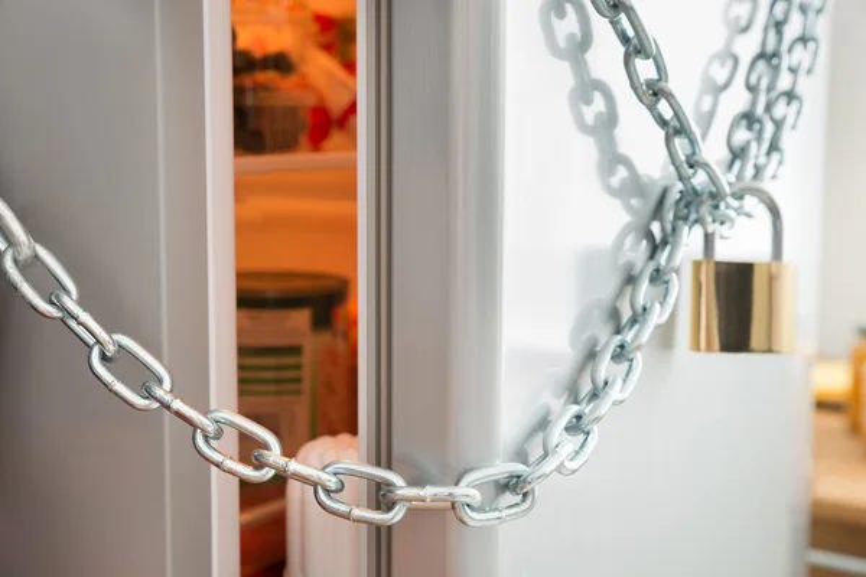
The padlock shackle located at (x=770, y=209) width?
Answer: around 4.0 cm
I'd like to know the width of the padlock located at (x=744, y=296).
Answer: around 4.9 cm
Guess the length of the padlock located at (x=744, y=296).
Answer: around 7.6 cm
Give the depth of the padlock located at (x=744, y=296) relative to the camera.
Answer: around 67.9 cm
